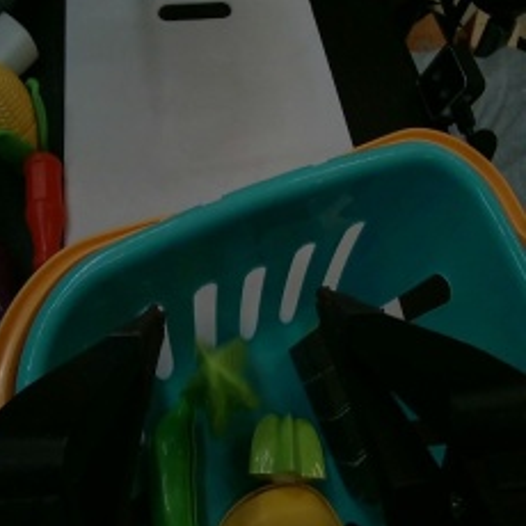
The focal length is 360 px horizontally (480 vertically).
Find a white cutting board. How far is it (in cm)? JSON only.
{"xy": [163, 117], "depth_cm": 35.8}
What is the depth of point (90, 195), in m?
0.321
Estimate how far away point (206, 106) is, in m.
0.368
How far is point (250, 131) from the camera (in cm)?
36.3
